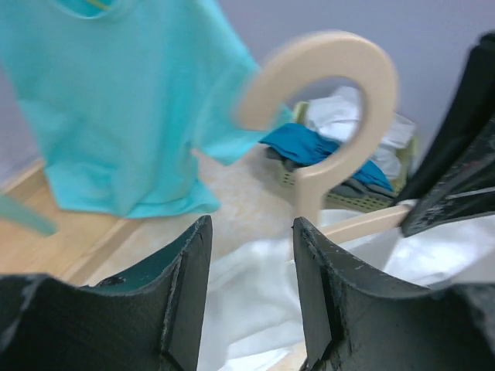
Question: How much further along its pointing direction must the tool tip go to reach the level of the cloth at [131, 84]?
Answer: 286 millimeters.

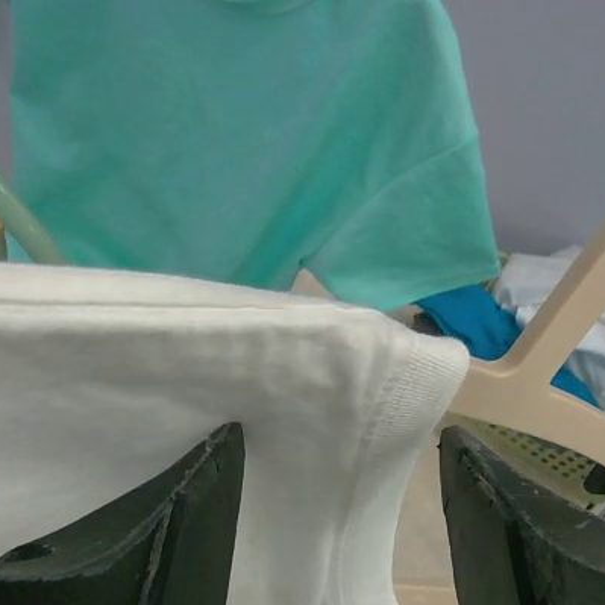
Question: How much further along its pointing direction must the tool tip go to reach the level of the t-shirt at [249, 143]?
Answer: 331 millimeters.

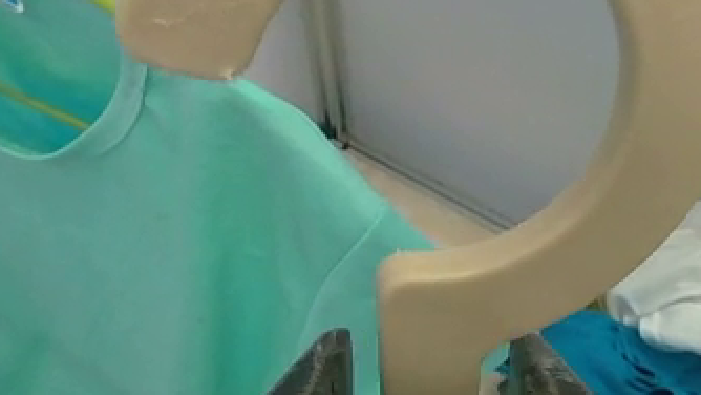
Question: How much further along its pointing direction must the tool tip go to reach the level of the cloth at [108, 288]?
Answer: 221 millimeters.

